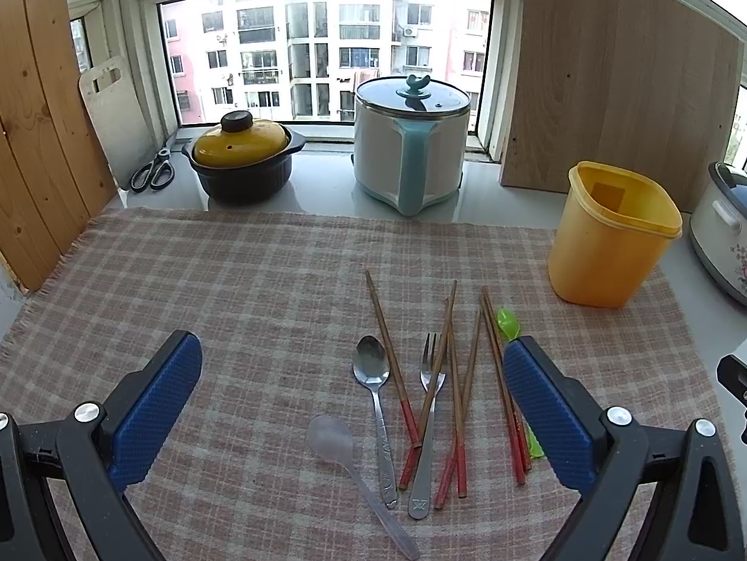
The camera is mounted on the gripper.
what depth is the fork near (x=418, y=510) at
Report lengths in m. 0.225
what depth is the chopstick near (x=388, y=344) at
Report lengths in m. 0.346
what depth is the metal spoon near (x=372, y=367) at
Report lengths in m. 0.327
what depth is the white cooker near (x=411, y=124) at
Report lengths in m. 0.431
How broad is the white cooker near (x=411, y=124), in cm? 15.7
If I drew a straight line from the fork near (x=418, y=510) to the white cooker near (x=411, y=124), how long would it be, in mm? 409
